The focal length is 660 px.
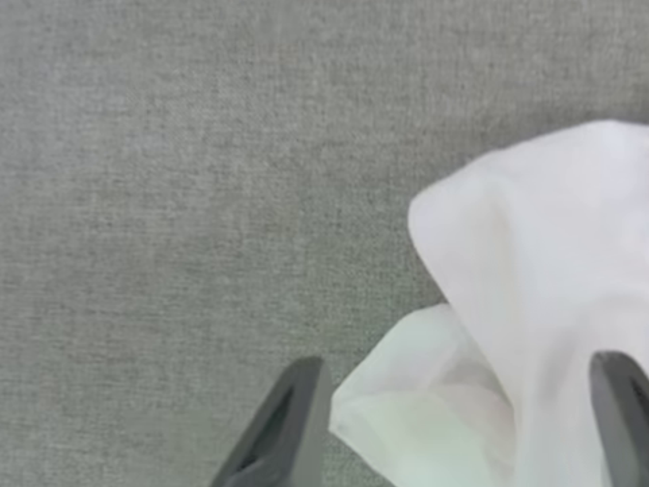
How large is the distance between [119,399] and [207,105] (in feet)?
0.26

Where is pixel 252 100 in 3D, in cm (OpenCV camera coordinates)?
(-1.7, -3.6, 17.5)

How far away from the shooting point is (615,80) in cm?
14.8

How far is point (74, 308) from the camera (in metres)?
0.19

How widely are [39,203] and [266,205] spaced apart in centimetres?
6.1

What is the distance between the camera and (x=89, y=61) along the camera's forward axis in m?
0.19

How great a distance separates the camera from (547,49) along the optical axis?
0.15m

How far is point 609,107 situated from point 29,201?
15.0 cm

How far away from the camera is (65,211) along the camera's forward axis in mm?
187

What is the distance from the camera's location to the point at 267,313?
0.559ft

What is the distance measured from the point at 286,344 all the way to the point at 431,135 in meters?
0.06

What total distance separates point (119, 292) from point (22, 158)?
1.74 inches

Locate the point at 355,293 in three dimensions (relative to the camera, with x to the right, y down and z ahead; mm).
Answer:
(8, 12, 163)

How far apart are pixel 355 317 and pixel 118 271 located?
0.06 metres

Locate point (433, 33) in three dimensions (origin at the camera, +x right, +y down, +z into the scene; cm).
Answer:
(2.7, -5.2, 16.2)

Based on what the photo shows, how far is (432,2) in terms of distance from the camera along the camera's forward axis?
0.16 metres

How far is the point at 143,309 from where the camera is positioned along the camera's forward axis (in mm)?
180

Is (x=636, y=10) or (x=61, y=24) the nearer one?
(x=636, y=10)

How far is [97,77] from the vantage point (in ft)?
0.61
